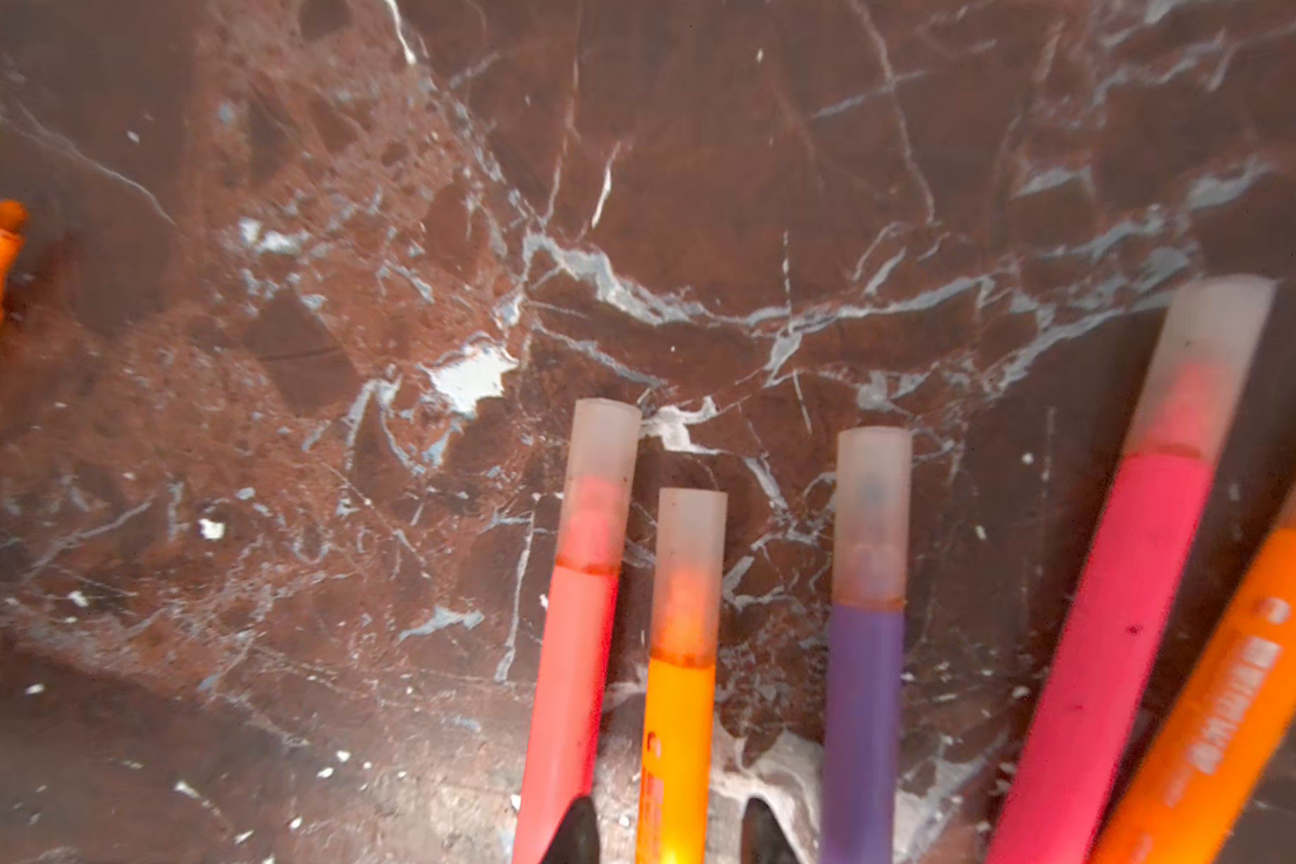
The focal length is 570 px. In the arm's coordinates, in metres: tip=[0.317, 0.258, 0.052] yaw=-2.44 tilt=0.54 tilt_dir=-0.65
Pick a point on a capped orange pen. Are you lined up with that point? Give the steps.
Capped orange pen: at (675, 705)
Where the gripper would land: (671, 758)
Gap right in the image ≈ 0.001 m
Gap up in the image ≈ 0.011 m
Image right, in the arm's axes = (cos(yaw), sin(yaw)) = (cos(-2.44), sin(-2.44)) = (-0.764, -0.645)
Image up, in the arm's axes = (-sin(yaw), cos(yaw)) = (0.645, -0.764)
Move = gap right × image right + gap up × image up = 0.001 × (-0.764, -0.645) + 0.011 × (0.645, -0.764) = (0.006, -0.009) m
Goal = tip + move = (0.317, 0.258) + (0.006, -0.009) = (0.323, 0.249) m
Length of the move = √(0.006² + (-0.009)²) = 0.011 m
Lined up (within 0.02 m)? 0.011 < 0.02, so yes
